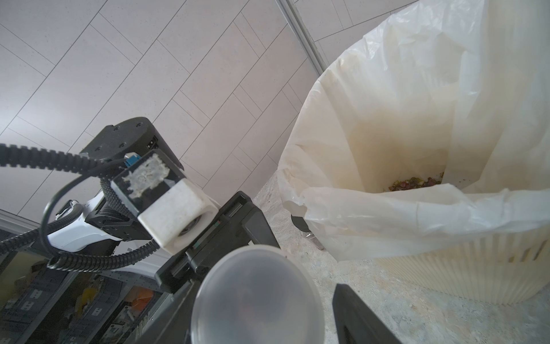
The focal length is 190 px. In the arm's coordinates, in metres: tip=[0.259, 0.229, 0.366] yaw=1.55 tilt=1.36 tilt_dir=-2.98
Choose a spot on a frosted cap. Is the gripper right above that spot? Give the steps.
Frosted cap: pixel (243, 311)
Where the gripper would land: (267, 292)
Offset right in the picture: about -0.002 m
Offset up in the picture: about -0.011 m
Picture right, in the arm's axes = (cos(yaw), sin(yaw)) = (cos(1.55), sin(1.55)) = (0.021, 1.000)
Picture up, in the arm's axes = (-sin(yaw), cos(yaw)) = (-1.000, 0.021)
Move = offset right * picture right + offset up * picture up = -0.002 * (0.021, 1.000) + (-0.011) * (-1.000, 0.021) = (0.011, -0.002) m
New position = tip + move = (0.259, 0.229) + (0.011, -0.002) = (0.270, 0.227) m
Distance to move = sqrt(0.011^2 + (-0.002)^2) = 0.011 m
Lined up (within 0.02 m)? 0.011 < 0.02, so yes
